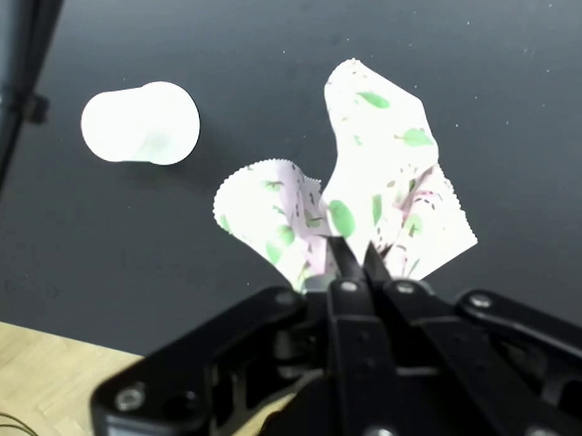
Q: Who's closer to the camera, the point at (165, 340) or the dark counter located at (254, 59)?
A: Looks like the dark counter located at (254, 59).
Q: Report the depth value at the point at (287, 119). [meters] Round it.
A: Close to 0.49 meters.
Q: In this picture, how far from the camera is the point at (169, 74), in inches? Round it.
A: Maybe 20 inches.
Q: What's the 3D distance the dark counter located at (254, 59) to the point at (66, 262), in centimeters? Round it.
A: Roughly 34 centimeters.
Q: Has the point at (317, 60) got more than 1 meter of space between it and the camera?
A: no
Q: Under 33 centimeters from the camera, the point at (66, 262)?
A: no
